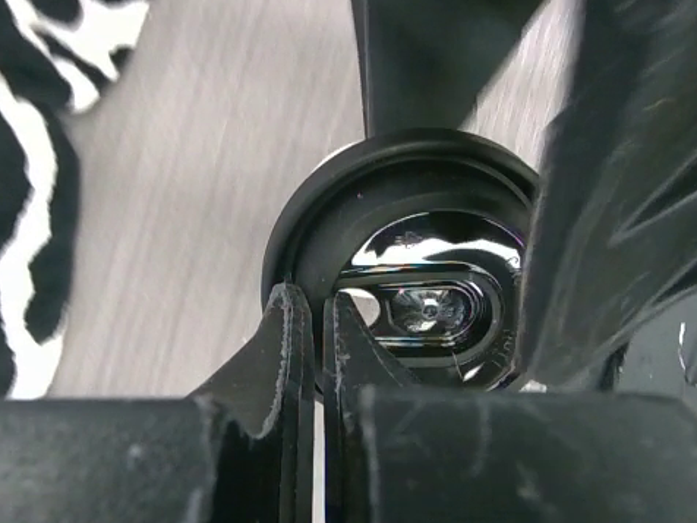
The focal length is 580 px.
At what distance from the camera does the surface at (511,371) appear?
16.0 cm
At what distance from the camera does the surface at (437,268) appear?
14.6 cm
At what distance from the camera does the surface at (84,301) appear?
44.8 cm
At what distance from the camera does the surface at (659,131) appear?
7.9 cm
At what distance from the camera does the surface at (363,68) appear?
15.7 cm
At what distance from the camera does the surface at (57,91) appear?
41.1 cm
